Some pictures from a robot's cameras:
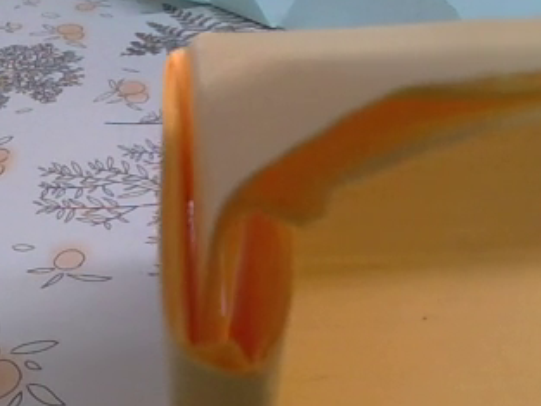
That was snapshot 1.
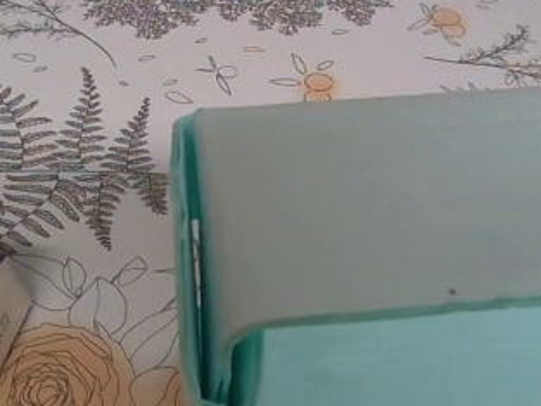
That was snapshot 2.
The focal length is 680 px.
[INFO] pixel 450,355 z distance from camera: 0.126 meters
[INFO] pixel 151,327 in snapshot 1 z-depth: 0.166 meters
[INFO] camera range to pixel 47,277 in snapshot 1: 0.177 meters
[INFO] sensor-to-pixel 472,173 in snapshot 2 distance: 0.073 meters
